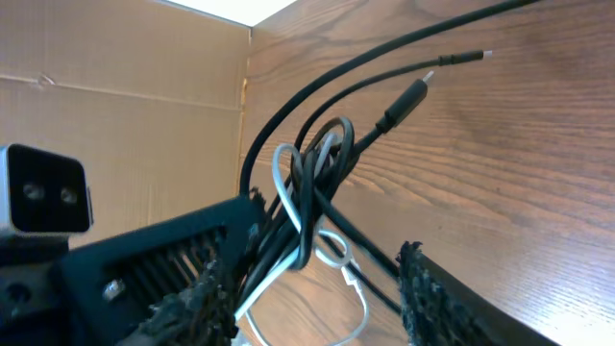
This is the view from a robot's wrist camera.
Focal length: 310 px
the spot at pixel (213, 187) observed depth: 83.6 centimeters
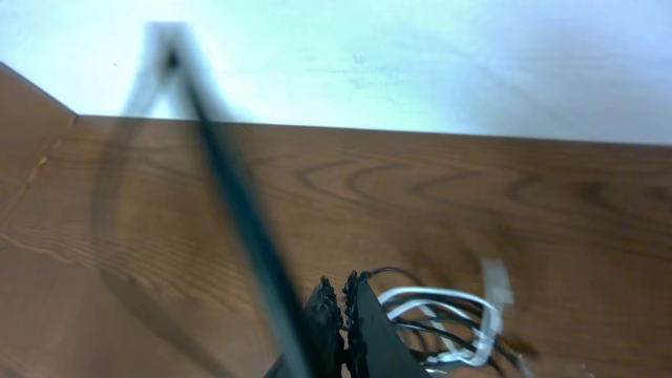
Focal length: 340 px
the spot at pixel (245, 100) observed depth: 62.7 centimeters
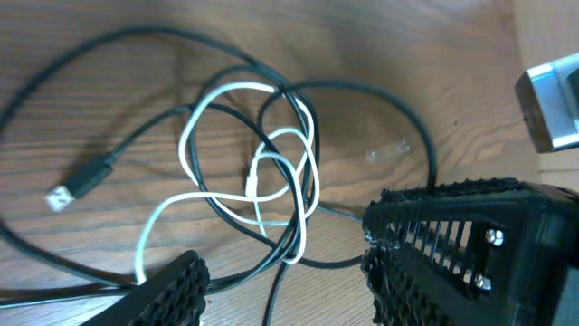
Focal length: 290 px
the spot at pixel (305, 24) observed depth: 30.4 centimeters
